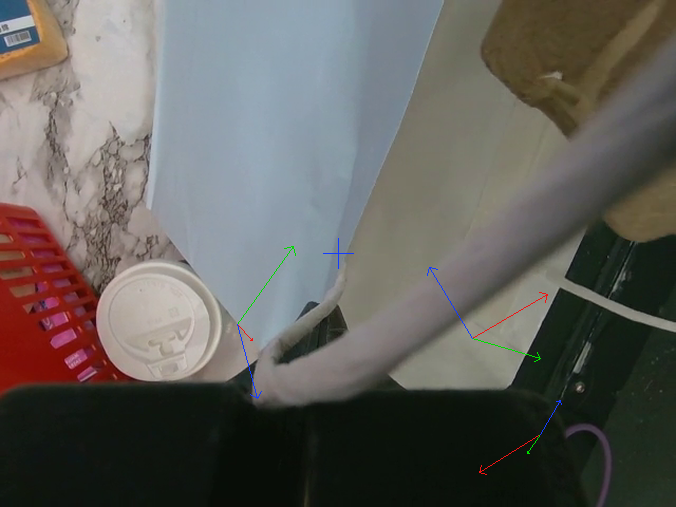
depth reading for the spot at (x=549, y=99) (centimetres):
12.3
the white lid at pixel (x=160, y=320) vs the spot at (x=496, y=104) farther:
spot at (x=496, y=104)
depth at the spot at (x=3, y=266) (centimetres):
29.3
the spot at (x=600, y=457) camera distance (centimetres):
45.3
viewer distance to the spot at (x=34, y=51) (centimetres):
33.6
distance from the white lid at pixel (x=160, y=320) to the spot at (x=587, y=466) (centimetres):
47.6
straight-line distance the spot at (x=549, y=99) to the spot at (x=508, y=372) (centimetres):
37.5
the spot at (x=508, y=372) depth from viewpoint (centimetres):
43.7
